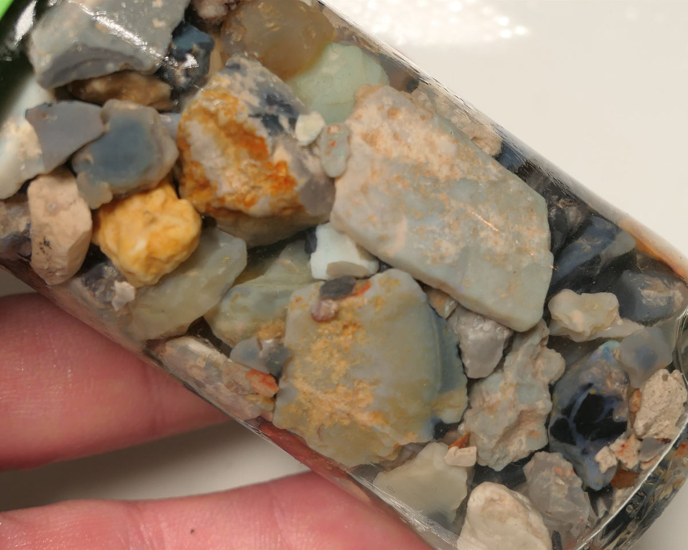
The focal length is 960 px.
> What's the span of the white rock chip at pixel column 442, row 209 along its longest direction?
Approximately 1.9 inches
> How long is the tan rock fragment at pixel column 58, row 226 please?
Approximately 0.8 inches
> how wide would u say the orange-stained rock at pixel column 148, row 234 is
Approximately 0.7 inches
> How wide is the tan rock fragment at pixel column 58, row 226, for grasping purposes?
Approximately 0.4 inches
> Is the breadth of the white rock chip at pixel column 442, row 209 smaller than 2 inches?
Yep
